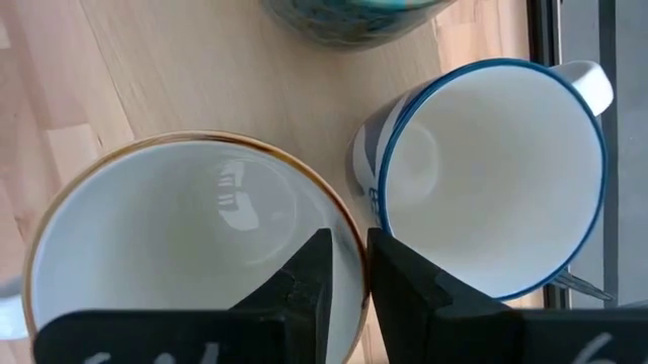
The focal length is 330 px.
Q: can u tell if the handle at (x=581, y=72) is left or right of gripper
A: right
Q: Measure the gap from the fingertips to the pale mug at (x=183, y=218). I need it in cm. Roughly is fine. Number only.
A: 8
Q: How far from the camera would you say the handle at (x=581, y=72) is in cm? Roughly is fine. Number only.
A: 13
Q: My fingers vs the blue mug at (x=522, y=198): how far apart, left to right in cm? Roughly is fine. Number only. Positive means right.
A: 7
